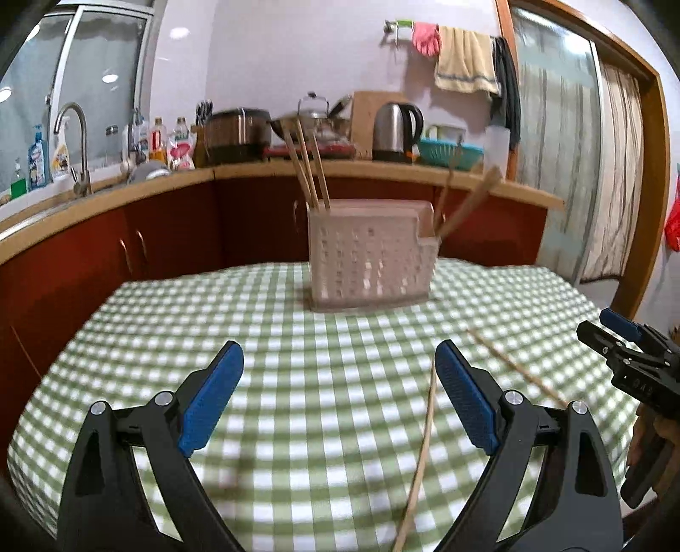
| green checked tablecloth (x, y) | x=298, y=340 |
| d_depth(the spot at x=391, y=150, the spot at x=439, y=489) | 0.672 meters |
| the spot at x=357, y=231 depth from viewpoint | 0.317 meters |
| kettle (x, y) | x=398, y=132 |
